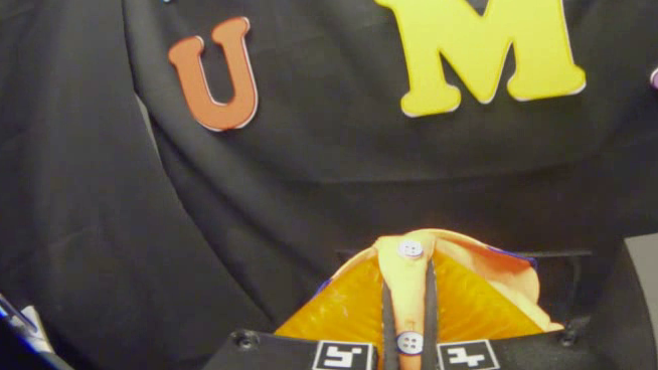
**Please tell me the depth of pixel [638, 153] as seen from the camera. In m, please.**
0.463 metres.

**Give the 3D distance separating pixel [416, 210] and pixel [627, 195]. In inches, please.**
20.8 inches.

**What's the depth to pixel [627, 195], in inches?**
20.7 inches.

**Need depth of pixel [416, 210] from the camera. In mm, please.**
748 millimetres.

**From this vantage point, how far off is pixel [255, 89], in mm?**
719 millimetres.

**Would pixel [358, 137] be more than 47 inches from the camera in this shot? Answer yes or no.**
No.

